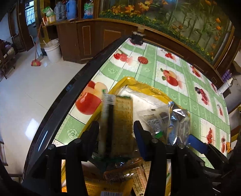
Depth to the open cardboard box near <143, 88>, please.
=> 7.5 in
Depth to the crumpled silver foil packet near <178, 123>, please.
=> 4.3 in
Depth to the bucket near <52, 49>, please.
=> 44.9 in
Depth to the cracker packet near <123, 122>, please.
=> 4.3 in
